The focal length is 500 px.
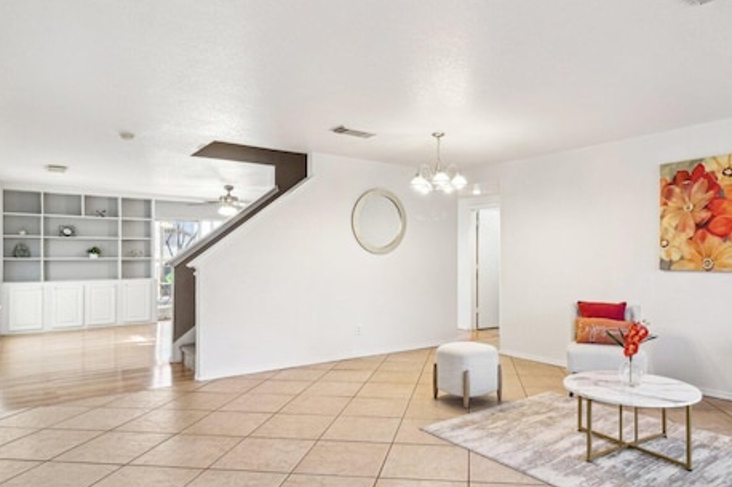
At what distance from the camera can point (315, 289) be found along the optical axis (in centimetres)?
592

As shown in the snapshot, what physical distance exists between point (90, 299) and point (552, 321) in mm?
7703

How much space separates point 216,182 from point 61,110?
3.88m

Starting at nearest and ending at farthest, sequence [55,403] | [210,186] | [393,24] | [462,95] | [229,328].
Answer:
[393,24] → [462,95] → [55,403] → [229,328] → [210,186]

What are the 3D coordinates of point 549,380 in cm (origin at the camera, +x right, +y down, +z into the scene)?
(185, 139, 482)

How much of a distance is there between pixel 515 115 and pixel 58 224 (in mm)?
8321

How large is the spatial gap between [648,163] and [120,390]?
5.52 meters

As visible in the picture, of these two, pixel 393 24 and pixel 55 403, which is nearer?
pixel 393 24

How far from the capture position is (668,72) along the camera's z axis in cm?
319

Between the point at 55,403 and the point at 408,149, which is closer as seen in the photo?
the point at 55,403

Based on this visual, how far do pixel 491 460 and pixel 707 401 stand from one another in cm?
245

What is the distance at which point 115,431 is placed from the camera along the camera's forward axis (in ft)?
12.2

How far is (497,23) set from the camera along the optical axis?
8.52ft

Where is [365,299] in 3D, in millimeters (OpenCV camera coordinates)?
(6, 709, 6273)

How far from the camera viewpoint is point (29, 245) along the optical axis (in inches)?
354

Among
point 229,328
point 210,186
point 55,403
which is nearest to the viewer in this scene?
point 55,403

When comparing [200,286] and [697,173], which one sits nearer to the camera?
[697,173]

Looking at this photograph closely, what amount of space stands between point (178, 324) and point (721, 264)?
589 centimetres

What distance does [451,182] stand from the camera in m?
4.69

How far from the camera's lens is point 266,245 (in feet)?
18.4

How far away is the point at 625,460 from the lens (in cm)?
286

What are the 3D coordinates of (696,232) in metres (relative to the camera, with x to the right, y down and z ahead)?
(3.01, -0.10, 4.30)

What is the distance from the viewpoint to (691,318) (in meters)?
4.33
